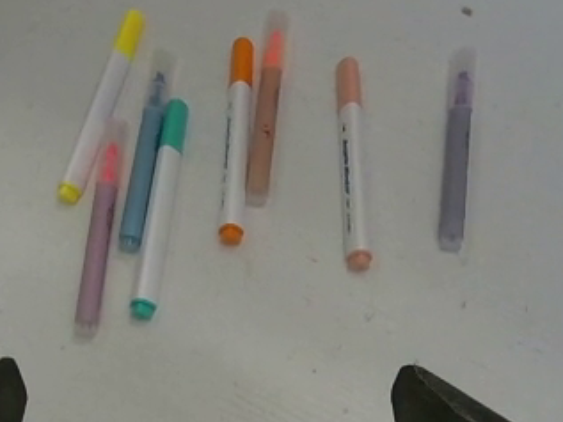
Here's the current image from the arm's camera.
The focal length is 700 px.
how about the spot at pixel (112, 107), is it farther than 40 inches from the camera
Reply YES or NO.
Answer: NO
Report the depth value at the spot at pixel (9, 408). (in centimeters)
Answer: 14.1
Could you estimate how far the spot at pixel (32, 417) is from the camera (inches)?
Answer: 12.3
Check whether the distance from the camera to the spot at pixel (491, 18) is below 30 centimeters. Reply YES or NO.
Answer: NO
